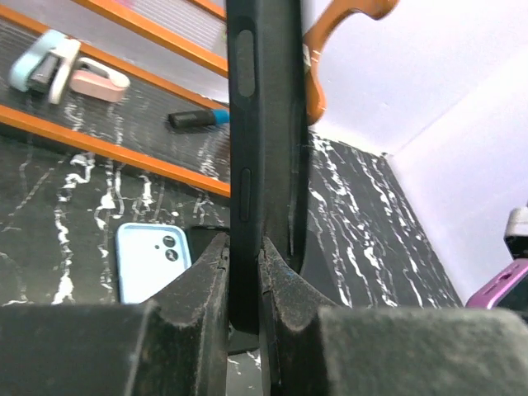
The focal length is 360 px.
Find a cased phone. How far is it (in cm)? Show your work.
Location: (154, 260)
Endpoints: (117, 264), (190, 259)
Size in pixels = √((190 − 117)² + (264 − 259)²) = 73 px
Real size ≈ 8.1 cm
Distance from the camera = focal length × real size ÷ size in pixels = 360 × 8.1 ÷ 73 = 39.9 cm
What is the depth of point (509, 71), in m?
0.732
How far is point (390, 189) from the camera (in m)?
0.820
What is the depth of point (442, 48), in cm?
67.3
